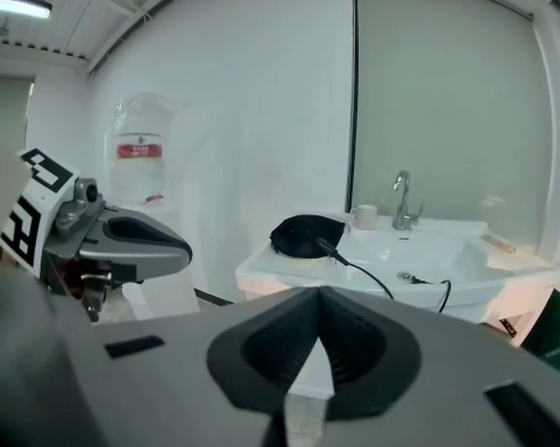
(1) Length of the straight line joining the point at 249,129 and the point at 221,226? Measure in cm.
Solution: approximately 58.4 cm
(2) dist the white cup near 367,215 to the point at 226,63? Measure in cm. It may not be in the frame, in which case answer 'none'.
Solution: approximately 113.5 cm
(3) Give a pixel on the faucet, and its distance along the optical axis in cm. It may not be in the frame, in which case answer 'none'.
Solution: 403,197, 61.0 cm
(4) Determine the distance from the point at 280,98 to the point at 197,84. Measure in cm.
Solution: approximately 61.1 cm
